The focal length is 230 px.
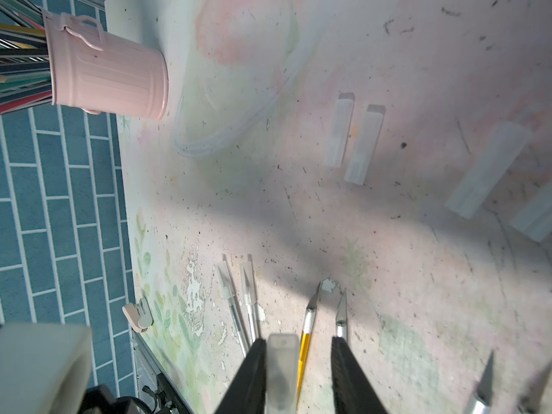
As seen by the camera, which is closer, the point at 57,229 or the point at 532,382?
the point at 532,382

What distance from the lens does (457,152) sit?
0.372 feet

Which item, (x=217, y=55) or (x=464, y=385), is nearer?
(x=464, y=385)

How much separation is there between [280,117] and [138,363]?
0.743m

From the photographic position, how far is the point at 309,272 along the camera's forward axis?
7.45 inches

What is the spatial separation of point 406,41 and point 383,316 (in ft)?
0.506

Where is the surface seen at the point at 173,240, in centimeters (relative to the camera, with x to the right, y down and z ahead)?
(-16.6, 5.2, 39.1)

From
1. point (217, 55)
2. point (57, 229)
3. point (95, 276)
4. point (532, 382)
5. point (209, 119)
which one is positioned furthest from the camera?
point (95, 276)

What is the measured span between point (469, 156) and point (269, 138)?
0.476 ft

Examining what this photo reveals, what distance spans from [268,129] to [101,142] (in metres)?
0.544

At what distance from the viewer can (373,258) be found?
0.150m

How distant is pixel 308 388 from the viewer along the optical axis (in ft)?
0.665

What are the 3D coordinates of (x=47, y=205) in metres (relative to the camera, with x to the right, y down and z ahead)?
(-0.475, -0.003, 0.521)

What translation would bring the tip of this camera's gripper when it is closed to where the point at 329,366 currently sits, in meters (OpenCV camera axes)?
(0.037, 0.068, 0.091)

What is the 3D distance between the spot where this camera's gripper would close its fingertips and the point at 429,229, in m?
0.095

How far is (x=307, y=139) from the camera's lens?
0.180 meters

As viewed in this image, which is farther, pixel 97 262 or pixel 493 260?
pixel 97 262

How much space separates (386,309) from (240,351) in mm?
198

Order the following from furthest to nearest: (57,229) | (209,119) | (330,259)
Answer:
(57,229) → (209,119) → (330,259)

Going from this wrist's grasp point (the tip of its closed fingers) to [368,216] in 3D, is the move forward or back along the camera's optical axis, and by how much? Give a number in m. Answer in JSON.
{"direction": "forward", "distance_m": 0.057}

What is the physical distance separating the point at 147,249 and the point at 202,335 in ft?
0.764

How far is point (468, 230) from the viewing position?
112 millimetres

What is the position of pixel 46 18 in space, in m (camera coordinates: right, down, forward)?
(-0.234, -0.180, 0.262)

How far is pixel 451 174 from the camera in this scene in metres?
0.116

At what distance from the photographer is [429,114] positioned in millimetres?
121

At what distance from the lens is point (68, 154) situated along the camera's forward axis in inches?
21.08

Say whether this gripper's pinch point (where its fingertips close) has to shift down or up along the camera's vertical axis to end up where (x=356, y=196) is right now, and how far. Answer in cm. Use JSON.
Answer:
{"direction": "up", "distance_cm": 6.0}
